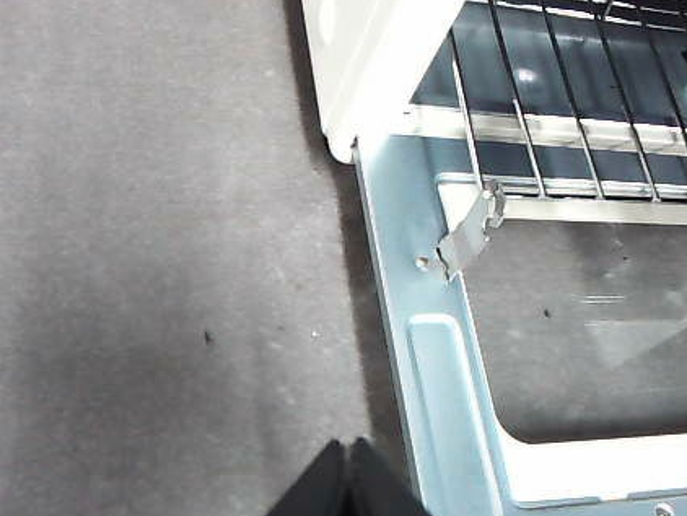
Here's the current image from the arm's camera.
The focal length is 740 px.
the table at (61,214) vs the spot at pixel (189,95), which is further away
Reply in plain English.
Out of the table at (61,214) and the spot at pixel (189,95), the one further from the camera is the spot at pixel (189,95).

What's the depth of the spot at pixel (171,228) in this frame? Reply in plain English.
In camera coordinates, the spot at pixel (171,228) has a depth of 28.6 cm.

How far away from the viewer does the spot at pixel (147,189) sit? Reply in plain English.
The spot at pixel (147,189) appears at a camera distance of 29.2 cm.

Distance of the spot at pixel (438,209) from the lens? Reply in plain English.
The spot at pixel (438,209) is at a depth of 27.9 cm.

